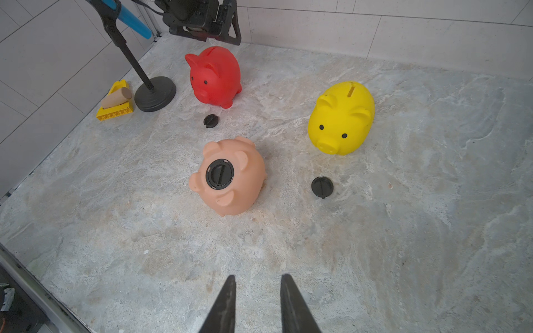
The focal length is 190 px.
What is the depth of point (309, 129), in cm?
33.0
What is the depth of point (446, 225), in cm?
28.4
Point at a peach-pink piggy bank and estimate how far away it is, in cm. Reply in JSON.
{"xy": [228, 177], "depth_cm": 27.0}
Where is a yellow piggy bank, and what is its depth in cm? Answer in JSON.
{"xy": [341, 118], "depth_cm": 28.3}
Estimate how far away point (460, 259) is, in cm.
26.4
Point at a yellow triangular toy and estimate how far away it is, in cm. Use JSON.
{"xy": [115, 112], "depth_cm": 51.0}
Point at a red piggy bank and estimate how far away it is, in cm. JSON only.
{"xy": [216, 76], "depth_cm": 38.8}
